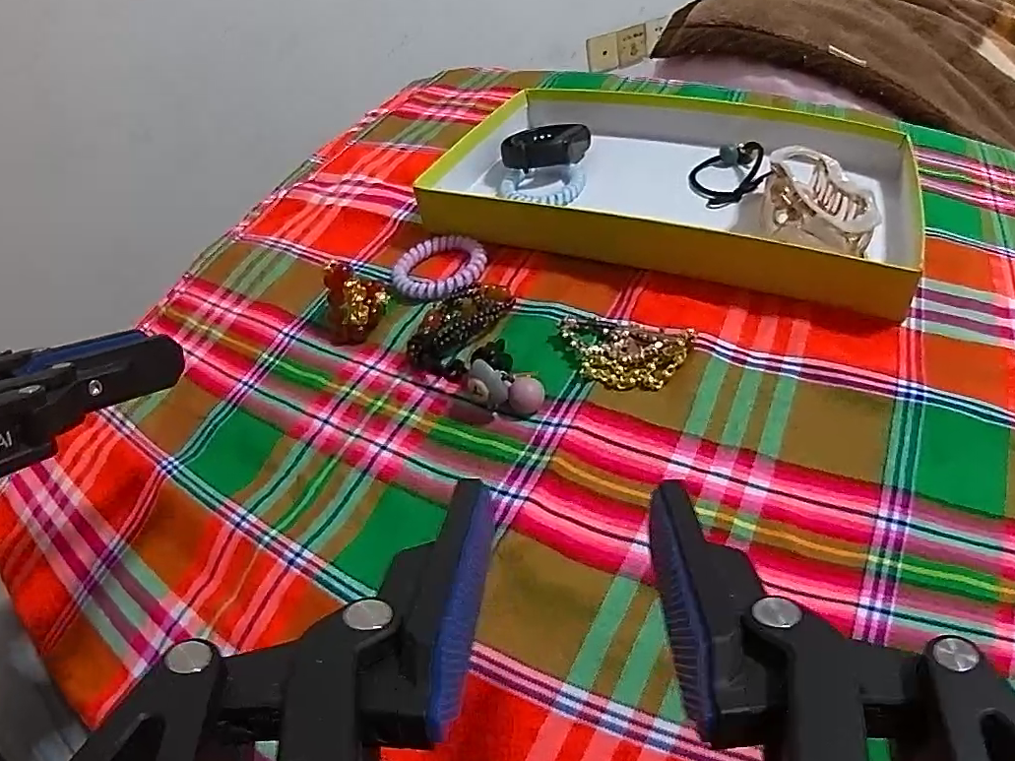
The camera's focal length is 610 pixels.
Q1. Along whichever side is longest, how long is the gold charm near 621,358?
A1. around 50 mm

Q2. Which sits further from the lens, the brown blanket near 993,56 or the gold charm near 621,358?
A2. the brown blanket

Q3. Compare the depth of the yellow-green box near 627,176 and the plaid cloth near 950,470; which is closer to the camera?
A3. the plaid cloth

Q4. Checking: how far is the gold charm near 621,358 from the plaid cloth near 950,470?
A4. around 149 mm

